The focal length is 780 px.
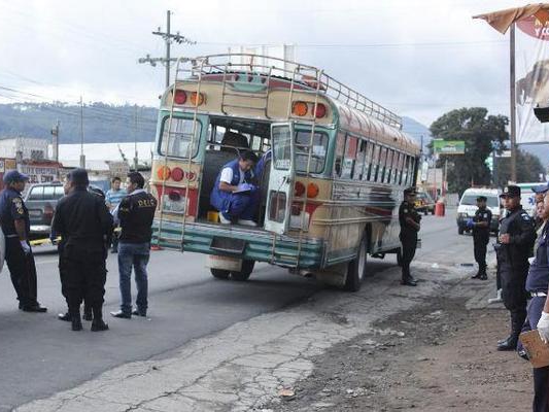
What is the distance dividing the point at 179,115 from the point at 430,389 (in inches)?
235

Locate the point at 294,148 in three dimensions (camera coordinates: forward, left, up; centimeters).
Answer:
(1062, -26, 77)

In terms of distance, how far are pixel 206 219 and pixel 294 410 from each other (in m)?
5.53

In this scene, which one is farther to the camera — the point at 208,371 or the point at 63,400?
the point at 208,371

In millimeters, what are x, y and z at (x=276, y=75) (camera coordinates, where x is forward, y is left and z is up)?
(11336, -30, 1883)

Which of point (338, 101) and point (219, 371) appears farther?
point (338, 101)

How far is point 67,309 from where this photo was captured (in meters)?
9.87

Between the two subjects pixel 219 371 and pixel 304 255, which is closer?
pixel 219 371

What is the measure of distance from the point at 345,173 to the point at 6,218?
4.94 m

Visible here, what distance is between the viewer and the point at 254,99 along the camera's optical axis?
11119 millimetres

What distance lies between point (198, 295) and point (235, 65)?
11.5 feet

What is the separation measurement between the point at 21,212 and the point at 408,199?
769 cm

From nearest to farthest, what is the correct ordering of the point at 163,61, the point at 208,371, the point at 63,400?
1. the point at 63,400
2. the point at 208,371
3. the point at 163,61

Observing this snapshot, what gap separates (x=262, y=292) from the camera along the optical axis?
12.7 meters

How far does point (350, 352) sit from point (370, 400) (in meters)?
2.07

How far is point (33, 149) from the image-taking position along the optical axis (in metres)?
63.4

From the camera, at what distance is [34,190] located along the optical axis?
19.4 meters

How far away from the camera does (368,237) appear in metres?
14.3

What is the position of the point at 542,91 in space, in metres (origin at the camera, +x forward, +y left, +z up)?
(15.45, -5.28, 2.27)

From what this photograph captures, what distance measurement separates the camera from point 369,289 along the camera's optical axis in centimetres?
1391

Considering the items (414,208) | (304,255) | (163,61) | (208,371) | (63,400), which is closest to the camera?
(63,400)

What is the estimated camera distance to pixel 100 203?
8668 millimetres

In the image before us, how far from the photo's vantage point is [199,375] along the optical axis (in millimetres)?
7157
